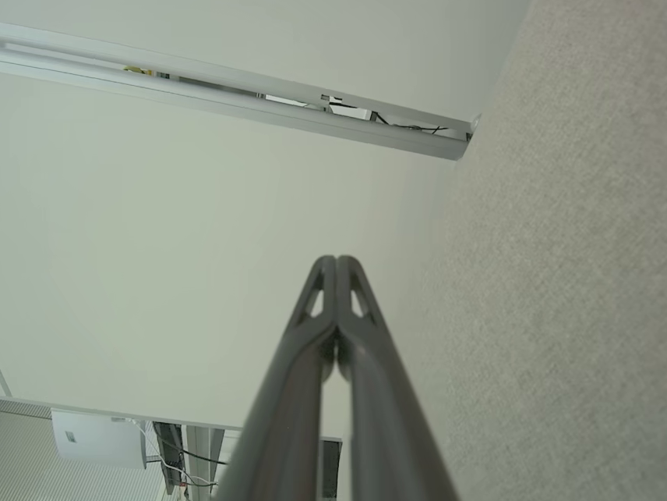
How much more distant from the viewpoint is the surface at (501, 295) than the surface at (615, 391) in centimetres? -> 9.3 cm.
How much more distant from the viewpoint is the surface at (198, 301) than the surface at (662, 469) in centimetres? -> 76.8 cm.
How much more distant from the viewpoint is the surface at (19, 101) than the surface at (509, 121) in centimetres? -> 36.7 cm.
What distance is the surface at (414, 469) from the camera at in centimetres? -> 5.4 cm.
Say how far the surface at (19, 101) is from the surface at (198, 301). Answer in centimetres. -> 50.3 cm.
